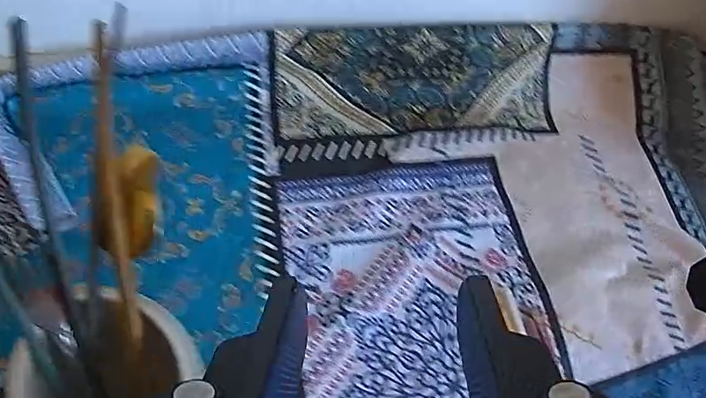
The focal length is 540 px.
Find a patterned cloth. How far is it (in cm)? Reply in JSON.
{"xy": [390, 79], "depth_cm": 45.2}
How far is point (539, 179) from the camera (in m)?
0.426
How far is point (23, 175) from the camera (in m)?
0.311
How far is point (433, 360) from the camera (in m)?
0.322
